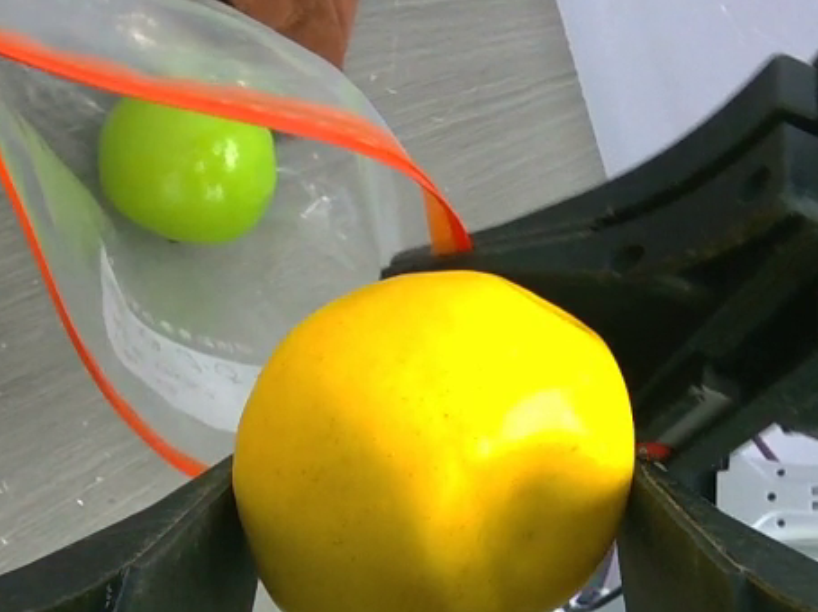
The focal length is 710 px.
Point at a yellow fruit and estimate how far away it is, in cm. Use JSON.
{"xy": [435, 456], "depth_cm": 10.7}
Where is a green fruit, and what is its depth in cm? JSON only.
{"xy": [190, 177], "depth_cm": 31.2}
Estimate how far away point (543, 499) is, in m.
0.113
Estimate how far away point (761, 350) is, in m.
0.166
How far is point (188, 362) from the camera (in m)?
0.372
